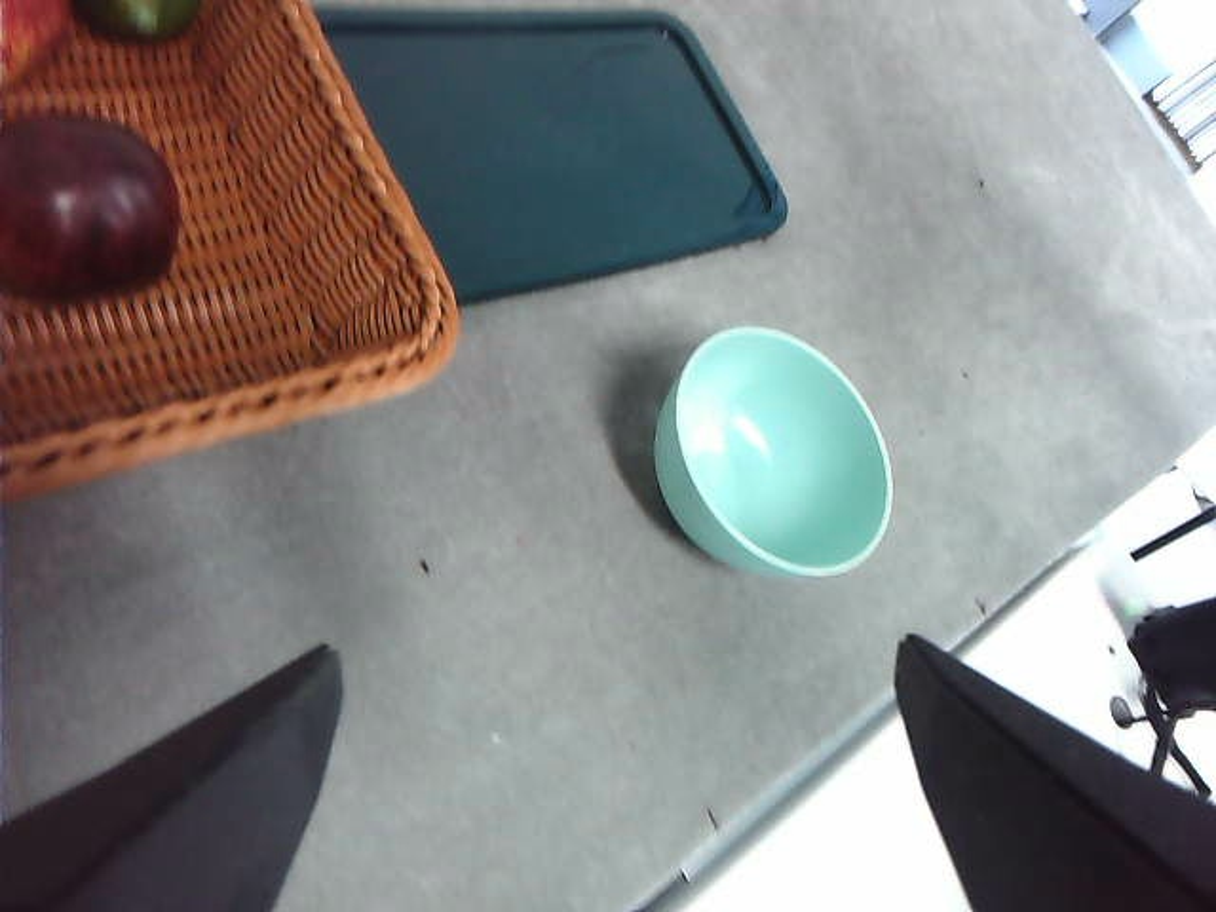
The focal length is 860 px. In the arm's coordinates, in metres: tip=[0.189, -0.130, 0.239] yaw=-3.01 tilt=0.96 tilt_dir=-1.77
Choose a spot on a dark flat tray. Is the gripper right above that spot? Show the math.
Dark flat tray: pixel (551, 143)
Where the gripper would land: (355, 841)
Gap right in the image: about 0.047 m
Gap up in the image: about 0.345 m
Image right, in the arm's axes = (cos(yaw), sin(yaw)) = (cos(-3.01), sin(-3.01)) = (-0.991, -0.131)
Image up, in the arm's axes = (-sin(yaw), cos(yaw)) = (0.131, -0.991)
Move = gap right * image right + gap up * image up = 0.047 * (-0.991, -0.131) + 0.345 * (0.131, -0.991) = (-0.001, -0.348) m
New position = tip + move = (0.189, -0.130) + (-0.001, -0.348) = (0.188, -0.478) m
Distance to move = sqrt((-0.001)^2 + (-0.348)^2) = 0.348 m
Lined up (within 0.02 m)? 0.348 >= 0.02, so no
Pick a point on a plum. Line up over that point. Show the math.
Plum: pixel (76, 200)
Where the gripper would land: (355, 841)
Gap right in the image: about -0.124 m
Gap up in the image: about 0.167 m
Image right, in the arm's axes = (cos(yaw), sin(yaw)) = (cos(-3.01), sin(-3.01)) = (-0.991, -0.131)
Image up, in the arm's axes = (-sin(yaw), cos(yaw)) = (0.131, -0.991)
Move = gap right * image right + gap up * image up = -0.124 * (-0.991, -0.131) + 0.167 * (0.131, -0.991) = (0.145, -0.149) m
New position = tip + move = (0.189, -0.130) + (0.145, -0.149) = (0.334, -0.279) m
Distance to move = sqrt(0.145^2 + (-0.149)^2) = 0.208 m
Already lined up (within 0.02 m)? 0.208 >= 0.02, so no
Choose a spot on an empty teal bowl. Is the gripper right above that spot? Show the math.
Empty teal bowl: pixel (776, 451)
Where the gripper would land: (355, 841)
Gap right in the image: about 0.183 m
Gap up in the image: about 0.193 m
Image right, in the arm's axes = (cos(yaw), sin(yaw)) = (cos(-3.01), sin(-3.01)) = (-0.991, -0.131)
Image up, in the arm's axes = (-sin(yaw), cos(yaw)) = (0.131, -0.991)
Move = gap right * image right + gap up * image up = 0.183 * (-0.991, -0.131) + 0.193 * (0.131, -0.991) = (-0.156, -0.215) m
New position = tip + move = (0.189, -0.130) + (-0.156, -0.215) = (0.033, -0.345) m
Distance to move = sqrt((-0.156)^2 + (-0.215)^2) = 0.266 m
Lined up (within 0.02 m)? 0.266 >= 0.02, so no
